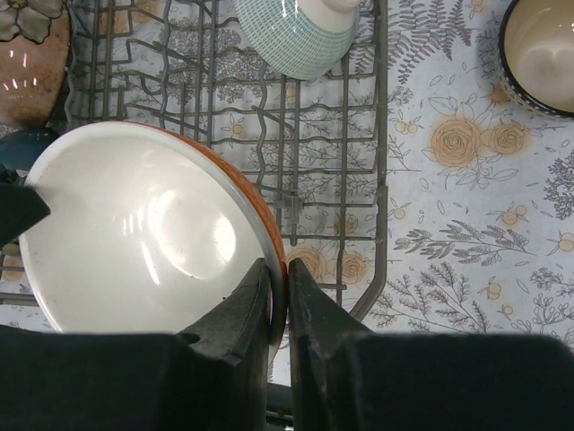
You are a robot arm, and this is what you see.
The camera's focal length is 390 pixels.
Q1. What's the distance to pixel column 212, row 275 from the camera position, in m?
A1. 0.186m.

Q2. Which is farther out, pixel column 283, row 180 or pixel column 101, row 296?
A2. Pixel column 283, row 180.

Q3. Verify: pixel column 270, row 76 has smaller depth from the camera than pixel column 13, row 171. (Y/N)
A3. N.

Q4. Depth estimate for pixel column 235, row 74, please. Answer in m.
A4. 0.374m.

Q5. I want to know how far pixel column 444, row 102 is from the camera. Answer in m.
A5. 0.339m.

